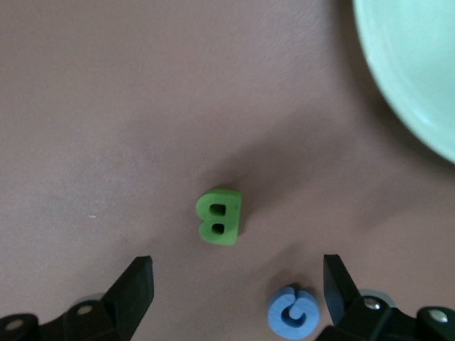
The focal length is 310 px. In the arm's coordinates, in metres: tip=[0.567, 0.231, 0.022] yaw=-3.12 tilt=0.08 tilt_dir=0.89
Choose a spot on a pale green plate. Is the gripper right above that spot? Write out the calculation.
Pale green plate: pixel (436, 14)
Where the gripper would land: (242, 238)
Offset right in the image ≈ 0.104 m
Offset up in the image ≈ 0.127 m
Image right, in the arm's axes = (cos(yaw), sin(yaw)) = (cos(-3.12), sin(-3.12)) = (-1.000, -0.022)
Image up, in the arm's axes = (-sin(yaw), cos(yaw)) = (0.022, -1.000)
Move = offset right · image right + offset up · image up = 0.104 · (-1.000, -0.022) + 0.127 · (0.022, -1.000) = (-0.101, -0.129) m
Goal = tip + move = (0.567, 0.231) + (-0.101, -0.129) = (0.466, 0.102) m
Length of the move = √((-0.101)² + (-0.129)²) = 0.164 m
Lined up (within 0.02 m)? 0.164 ≥ 0.02, so no
